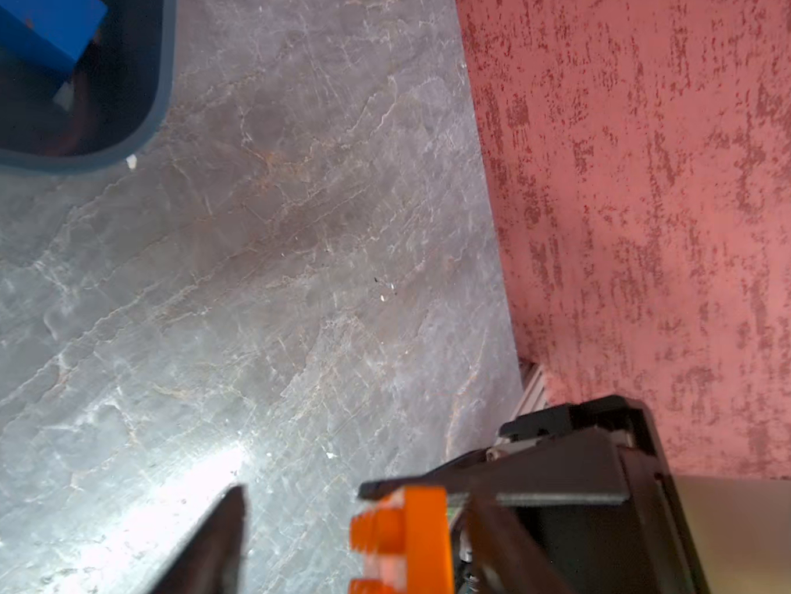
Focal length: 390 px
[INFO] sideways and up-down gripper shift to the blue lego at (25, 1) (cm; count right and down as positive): [-13.6, -11.2]
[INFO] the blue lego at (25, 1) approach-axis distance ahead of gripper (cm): 13.6
